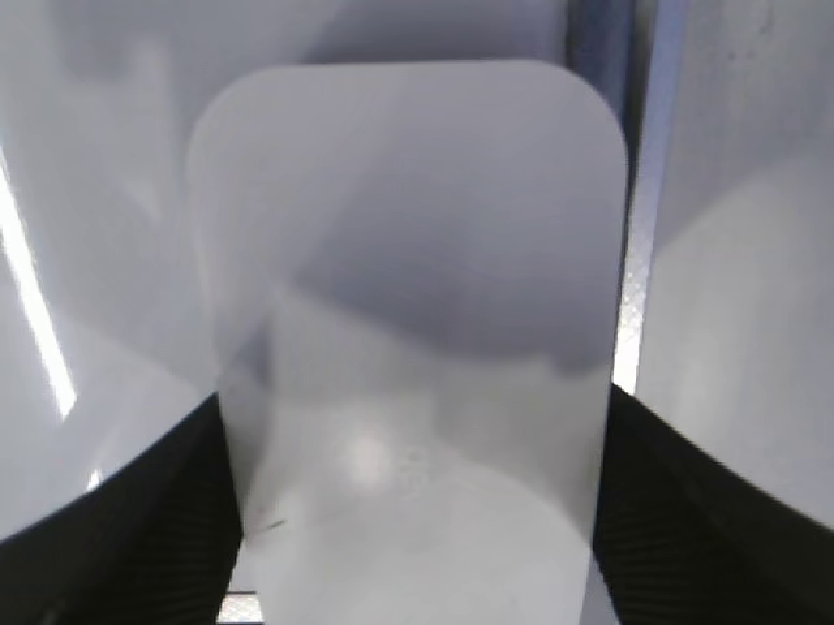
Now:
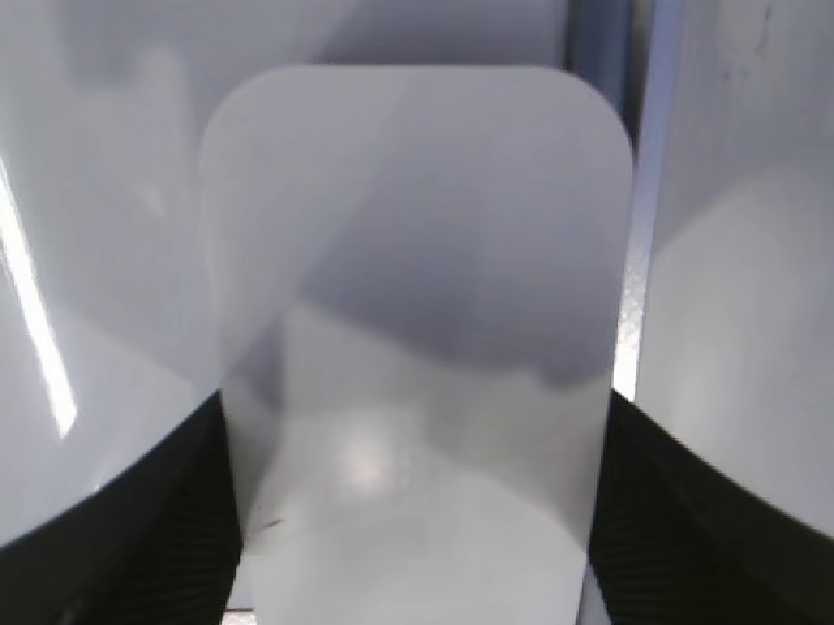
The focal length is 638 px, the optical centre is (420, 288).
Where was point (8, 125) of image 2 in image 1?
[5, 114]
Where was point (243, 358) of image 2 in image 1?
[238, 349]
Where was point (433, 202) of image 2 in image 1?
[429, 193]
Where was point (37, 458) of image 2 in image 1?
[37, 447]
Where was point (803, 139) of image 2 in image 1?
[808, 130]
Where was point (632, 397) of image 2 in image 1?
[633, 393]
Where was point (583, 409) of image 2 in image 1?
[580, 402]
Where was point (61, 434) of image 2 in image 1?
[61, 423]
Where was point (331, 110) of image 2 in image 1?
[326, 98]
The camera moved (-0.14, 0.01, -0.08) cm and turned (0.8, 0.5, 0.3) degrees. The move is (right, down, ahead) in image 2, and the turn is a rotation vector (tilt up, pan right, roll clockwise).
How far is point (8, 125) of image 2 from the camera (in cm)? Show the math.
Same point in image 1: (5, 114)
Lens distortion: small
With the camera's turn undone = (5, 114) rotated by (-0.8, -0.5, -0.3) degrees = (-2, 125)
Parallax in x = -2 − 8 = -10 px
Pixels from centre = -2 − 420 = -422 px
Depth = (focal length × move right − pixels from centre × move ahead) ÷ parallax = (638 × (-0.14) − (-422) × (-0.08)) ÷ (-10) = (-89.32 − 33.76) ÷ (-10) = -123.08 ÷ (-10) = 12.3 cm
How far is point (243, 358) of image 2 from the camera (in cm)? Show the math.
Same point in image 1: (238, 349)
Lens distortion: small
With the camera's turn undone = (238, 349) rotated by (-0.8, -0.5, -0.3) degrees = (232, 359)
Parallax in x = 232 − 243 = -11 px
Pixels from centre = 232 − 420 = -188 px
Depth = (focal length × move right − pixels from centre × move ahead) ÷ parallax = (638 × (-0.14) − (-188) × (-0.08)) ÷ (-11) = (-89.32 − 15.04) ÷ (-11) = -104.36 ÷ (-11) = 9.5 cm
